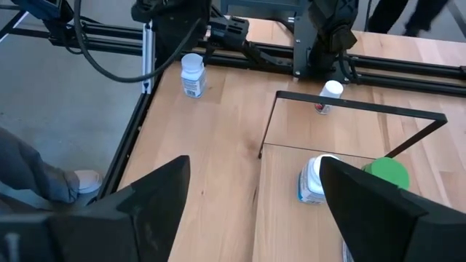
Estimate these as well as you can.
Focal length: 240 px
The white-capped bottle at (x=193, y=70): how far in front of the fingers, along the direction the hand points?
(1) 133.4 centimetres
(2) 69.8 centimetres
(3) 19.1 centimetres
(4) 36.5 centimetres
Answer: 4
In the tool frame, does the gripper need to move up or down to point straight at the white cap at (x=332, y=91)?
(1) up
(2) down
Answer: 2
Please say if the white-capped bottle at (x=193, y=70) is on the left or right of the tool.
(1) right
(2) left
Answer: 2
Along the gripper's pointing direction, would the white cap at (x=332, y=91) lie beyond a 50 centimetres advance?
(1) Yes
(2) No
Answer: 2
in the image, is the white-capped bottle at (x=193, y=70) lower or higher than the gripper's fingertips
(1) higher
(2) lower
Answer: 1
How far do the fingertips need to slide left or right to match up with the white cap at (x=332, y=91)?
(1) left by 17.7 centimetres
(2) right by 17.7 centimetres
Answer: 2
